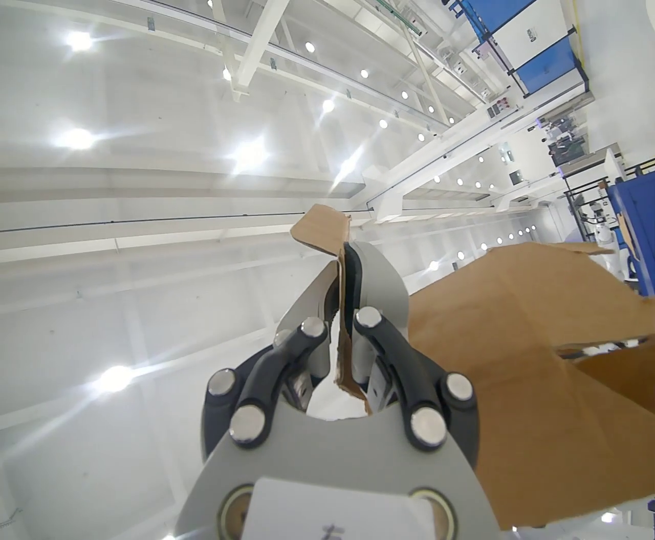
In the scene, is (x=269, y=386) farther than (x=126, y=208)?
No

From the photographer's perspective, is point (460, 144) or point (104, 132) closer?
point (104, 132)

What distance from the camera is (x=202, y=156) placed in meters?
3.020

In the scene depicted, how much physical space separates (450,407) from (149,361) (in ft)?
10.797

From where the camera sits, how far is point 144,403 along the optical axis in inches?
92.15

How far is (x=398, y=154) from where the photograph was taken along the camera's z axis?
18.217 ft

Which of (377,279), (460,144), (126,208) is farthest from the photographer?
(460,144)

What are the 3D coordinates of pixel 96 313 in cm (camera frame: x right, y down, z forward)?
(-239.5, 54.6, 220.9)

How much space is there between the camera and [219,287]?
2.987 metres

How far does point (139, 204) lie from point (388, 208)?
4.031m

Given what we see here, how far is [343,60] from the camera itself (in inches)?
180.60

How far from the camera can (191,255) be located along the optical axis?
284.5 centimetres

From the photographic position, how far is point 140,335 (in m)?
2.408

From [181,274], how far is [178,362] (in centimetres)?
98.5

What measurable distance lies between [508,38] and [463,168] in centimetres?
344.8

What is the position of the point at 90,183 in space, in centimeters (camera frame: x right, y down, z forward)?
(-266.7, -79.1, 238.1)

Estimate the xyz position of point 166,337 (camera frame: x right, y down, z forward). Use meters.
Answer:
(-1.883, 0.873, 2.553)

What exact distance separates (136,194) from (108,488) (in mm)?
3095

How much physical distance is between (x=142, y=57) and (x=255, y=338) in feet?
12.379

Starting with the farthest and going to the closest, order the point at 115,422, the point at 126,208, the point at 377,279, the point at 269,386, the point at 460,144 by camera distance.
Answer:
the point at 460,144, the point at 126,208, the point at 115,422, the point at 377,279, the point at 269,386

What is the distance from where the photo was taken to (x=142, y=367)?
2376 millimetres

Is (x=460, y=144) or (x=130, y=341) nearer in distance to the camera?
(x=130, y=341)

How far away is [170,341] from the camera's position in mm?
2569
